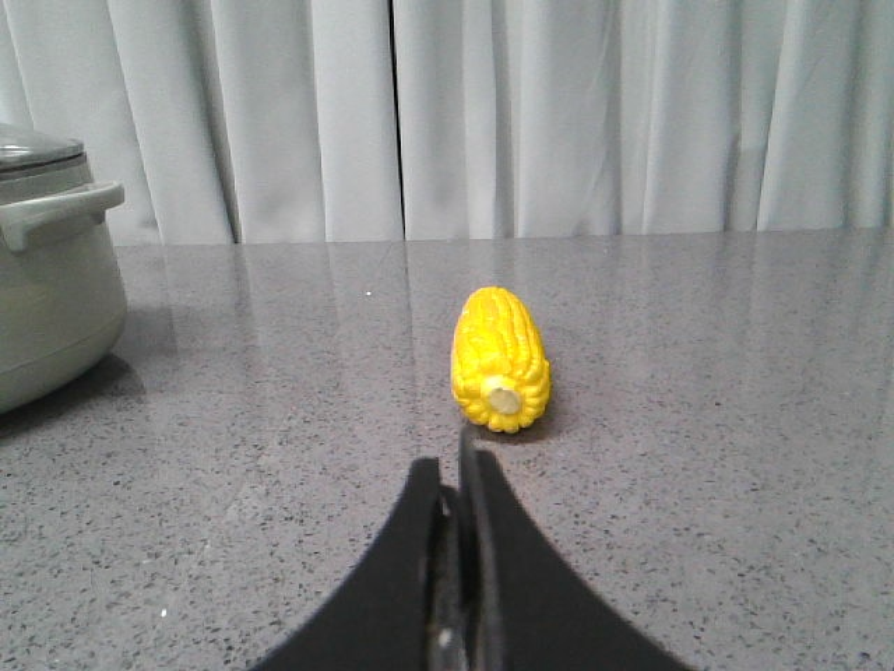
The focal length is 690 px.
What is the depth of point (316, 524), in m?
0.290
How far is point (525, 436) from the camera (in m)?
0.352
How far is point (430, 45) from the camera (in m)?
0.708
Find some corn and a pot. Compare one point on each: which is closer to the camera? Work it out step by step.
Corn: pixel (497, 362), depth ≈ 33.7 cm
Pot: pixel (63, 304), depth ≈ 39.2 cm
Compare the depths: 33.7 < 39.2
Closer: corn
